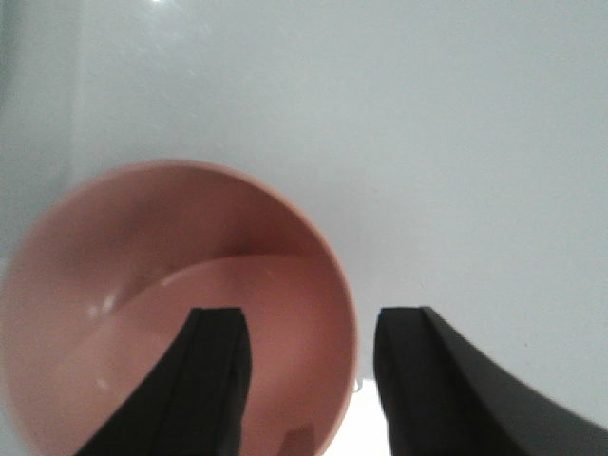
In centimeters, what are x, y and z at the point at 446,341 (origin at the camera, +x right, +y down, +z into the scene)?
(2.9, 2.5, 9.3)

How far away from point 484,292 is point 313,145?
11.7 centimetres

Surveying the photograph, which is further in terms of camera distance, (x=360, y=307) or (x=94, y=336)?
(x=360, y=307)

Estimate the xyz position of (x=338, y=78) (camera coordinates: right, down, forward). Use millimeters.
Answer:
(20, -74, 250)

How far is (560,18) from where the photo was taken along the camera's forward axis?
0.261m

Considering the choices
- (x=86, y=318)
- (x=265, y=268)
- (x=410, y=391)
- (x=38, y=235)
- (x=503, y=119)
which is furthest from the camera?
(x=503, y=119)

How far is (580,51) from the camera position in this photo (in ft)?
0.855

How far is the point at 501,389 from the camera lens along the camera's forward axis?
3.03 inches

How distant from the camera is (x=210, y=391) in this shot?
0.269ft

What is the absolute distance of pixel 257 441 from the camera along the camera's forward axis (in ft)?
0.656

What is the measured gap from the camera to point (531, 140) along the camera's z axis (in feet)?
0.835

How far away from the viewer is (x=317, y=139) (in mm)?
245

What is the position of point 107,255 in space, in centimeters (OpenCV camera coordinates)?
(-8.4, 1.7, 20.4)

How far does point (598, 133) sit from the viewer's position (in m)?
0.257

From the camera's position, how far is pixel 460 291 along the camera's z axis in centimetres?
24.4

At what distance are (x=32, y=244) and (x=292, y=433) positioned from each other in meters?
0.127

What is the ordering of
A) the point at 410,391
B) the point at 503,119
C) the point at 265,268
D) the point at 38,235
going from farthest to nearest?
1. the point at 503,119
2. the point at 265,268
3. the point at 38,235
4. the point at 410,391

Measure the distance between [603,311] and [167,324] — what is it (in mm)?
223

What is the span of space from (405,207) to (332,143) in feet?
0.166

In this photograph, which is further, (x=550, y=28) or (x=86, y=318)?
(x=550, y=28)

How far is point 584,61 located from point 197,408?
0.278 metres

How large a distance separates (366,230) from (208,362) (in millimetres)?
163
